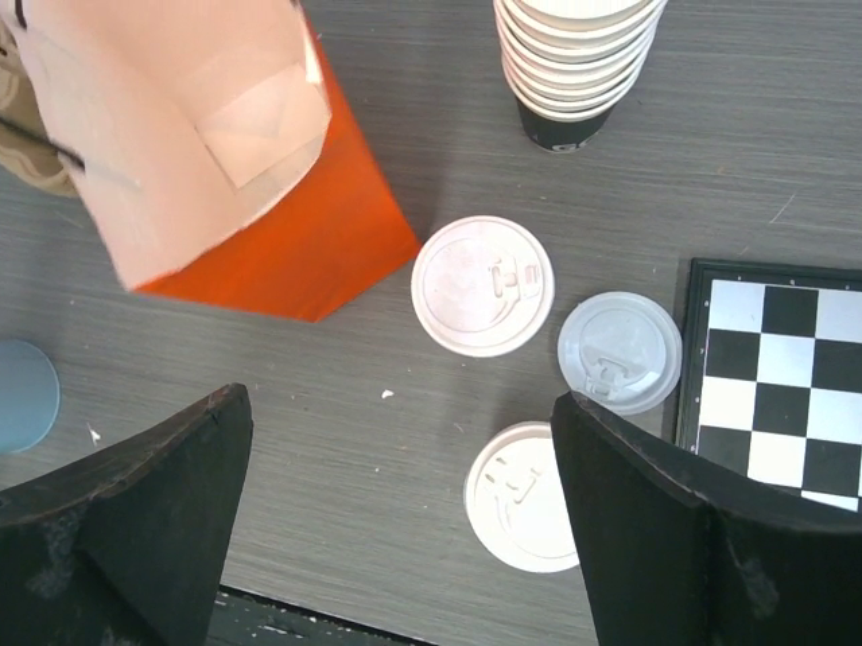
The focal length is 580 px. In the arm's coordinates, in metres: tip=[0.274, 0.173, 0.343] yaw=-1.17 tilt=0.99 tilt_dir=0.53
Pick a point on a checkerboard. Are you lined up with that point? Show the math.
Checkerboard: at (837, 393)
Where the gripper would land if it went straight down: (484, 393)
Offset right in the picture ≈ 0.248 m
Offset up in the picture ≈ -0.001 m
Picture right, in the arm's axes = (cos(yaw), sin(yaw)) = (cos(-1.17), sin(-1.17)) = (0.390, -0.921)
Picture up, in the arm's axes = (-sin(yaw), cos(yaw)) = (0.921, 0.390)
Move = offset right × picture right + offset up × picture up = 0.248 × (0.390, -0.921) + (-0.001) × (0.921, 0.390) = (0.096, -0.229) m
New position = tip + move = (0.274, 0.173) + (0.096, -0.229) = (0.370, -0.056) m
Distance to move = √(0.096² + (-0.229)²) = 0.248 m
Lined up (within 0.02 m)? 0.248 ≥ 0.02, so no
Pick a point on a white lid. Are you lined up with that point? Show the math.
White lid: at (484, 272)
Where the gripper would land if it went straight down: (484, 393)
Offset right in the picture ≈ 0.008 m
Offset up in the picture ≈ 0.075 m
Picture right, in the arm's axes = (cos(yaw), sin(yaw)) = (cos(-1.17), sin(-1.17)) = (0.390, -0.921)
Picture up, in the arm's axes = (-sin(yaw), cos(yaw)) = (0.921, 0.390)
Move = offset right × picture right + offset up × picture up = 0.008 × (0.390, -0.921) + 0.075 × (0.921, 0.390) = (0.072, 0.022) m
New position = tip + move = (0.274, 0.173) + (0.072, 0.022) = (0.346, 0.195) m
Distance to move = √(0.072² + 0.022²) = 0.075 m
Lined up (within 0.02 m)? 0.075 ≥ 0.02, so no
